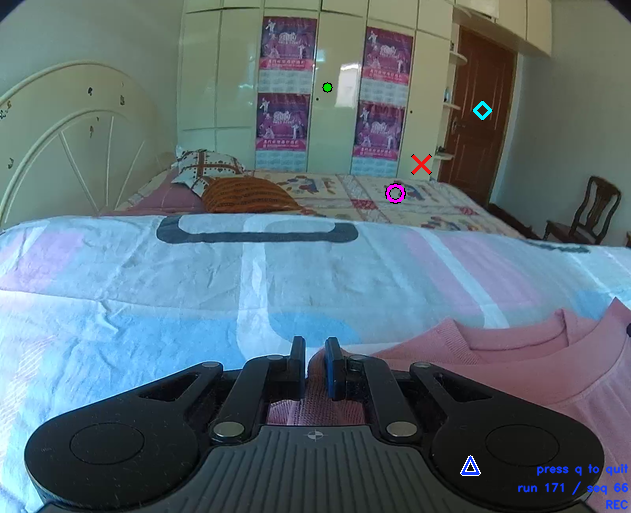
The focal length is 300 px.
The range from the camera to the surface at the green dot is 1.9 m.
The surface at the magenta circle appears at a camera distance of 1.5 m.
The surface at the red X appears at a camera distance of 2.3 m.
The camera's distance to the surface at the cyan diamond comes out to 2.5 m.
